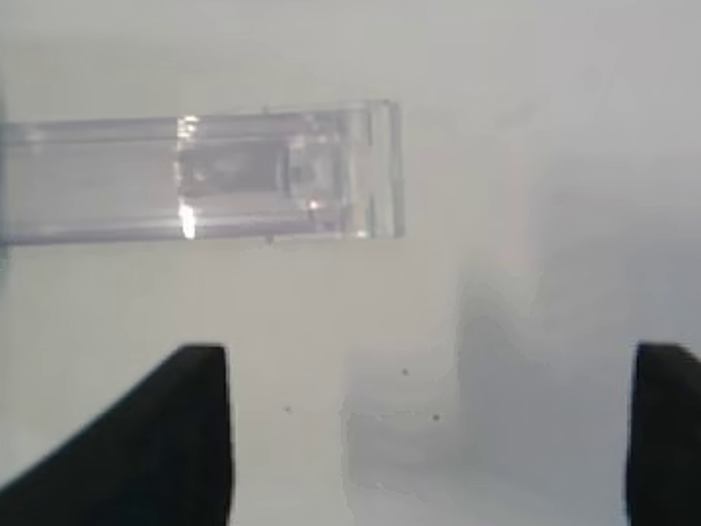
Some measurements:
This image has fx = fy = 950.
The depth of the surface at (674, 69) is 264 mm.
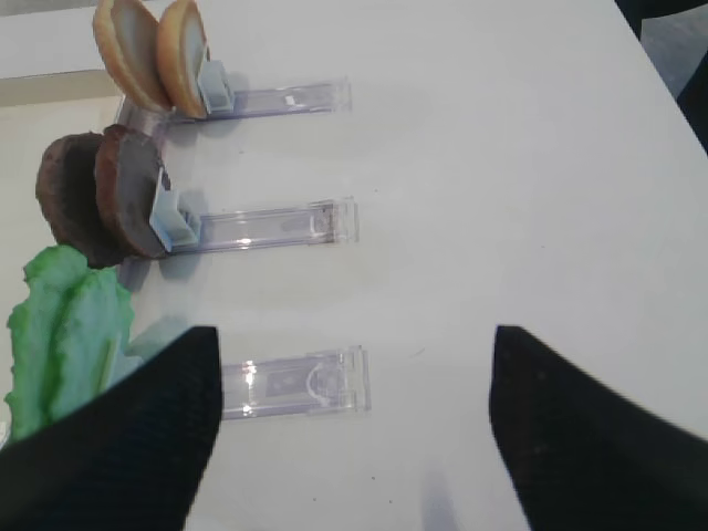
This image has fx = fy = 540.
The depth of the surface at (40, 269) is 253 mm.
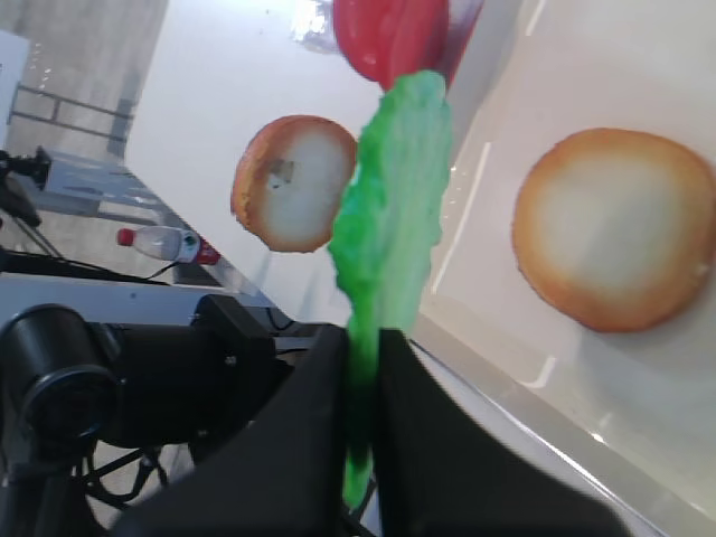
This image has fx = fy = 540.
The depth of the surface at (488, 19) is 325 mm.
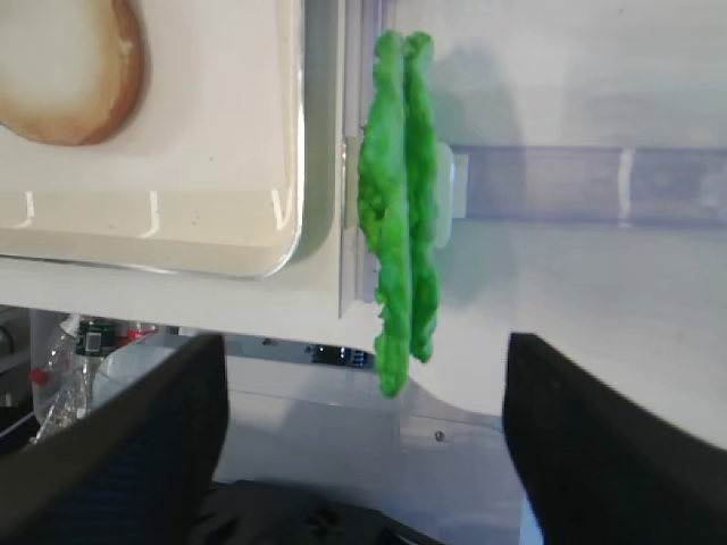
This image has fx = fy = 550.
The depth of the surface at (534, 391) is 103 mm.
